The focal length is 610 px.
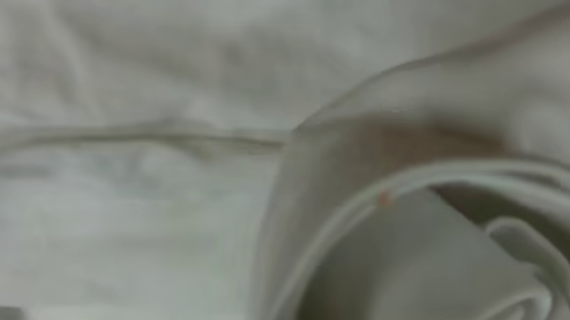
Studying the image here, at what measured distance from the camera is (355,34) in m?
0.14

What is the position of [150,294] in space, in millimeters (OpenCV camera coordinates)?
(-37, 38, 170)

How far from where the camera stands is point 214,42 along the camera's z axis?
0.14 m

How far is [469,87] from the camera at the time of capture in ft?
0.43

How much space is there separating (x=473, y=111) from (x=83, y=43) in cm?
8.7

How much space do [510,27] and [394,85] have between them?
28mm

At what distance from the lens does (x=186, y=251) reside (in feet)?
0.54

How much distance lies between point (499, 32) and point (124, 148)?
0.09 m

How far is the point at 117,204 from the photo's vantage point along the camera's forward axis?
0.15m

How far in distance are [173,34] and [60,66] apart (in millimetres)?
25

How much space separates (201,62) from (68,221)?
55mm

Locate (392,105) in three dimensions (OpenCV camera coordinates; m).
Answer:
(0.024, -0.012, 0.135)

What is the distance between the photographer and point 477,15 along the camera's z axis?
0.13 m

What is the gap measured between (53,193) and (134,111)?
3.0 cm

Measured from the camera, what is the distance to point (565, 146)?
13.3cm

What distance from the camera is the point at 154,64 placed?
0.457ft

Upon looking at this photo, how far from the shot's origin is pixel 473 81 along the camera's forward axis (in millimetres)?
131

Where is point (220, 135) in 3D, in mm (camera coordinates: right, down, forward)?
(-15, -6, 142)
